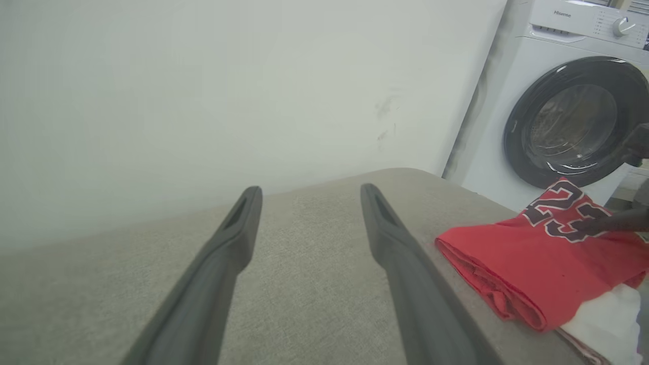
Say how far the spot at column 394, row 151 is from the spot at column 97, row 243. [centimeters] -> about 78.7 cm
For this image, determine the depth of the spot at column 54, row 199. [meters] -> about 0.378 m
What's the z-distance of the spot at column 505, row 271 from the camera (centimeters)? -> about 26.2 cm
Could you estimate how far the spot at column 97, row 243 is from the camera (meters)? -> about 0.279 m
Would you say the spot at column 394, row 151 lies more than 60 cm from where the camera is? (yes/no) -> yes
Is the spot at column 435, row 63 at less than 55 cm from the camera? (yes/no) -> no
